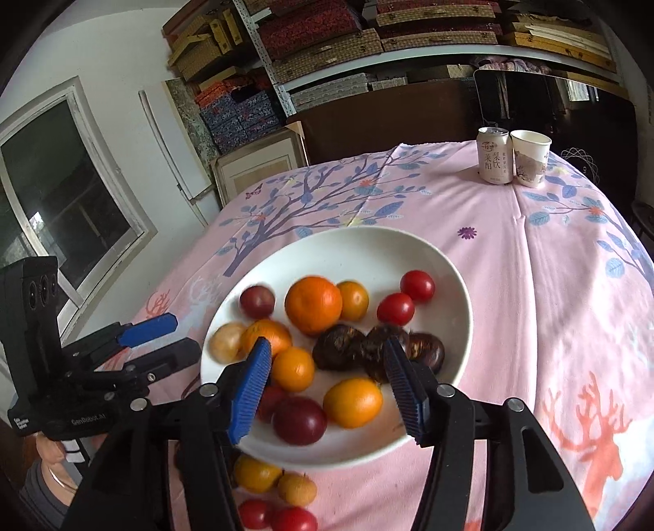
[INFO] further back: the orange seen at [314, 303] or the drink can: drink can
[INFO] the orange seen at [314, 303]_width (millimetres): 46
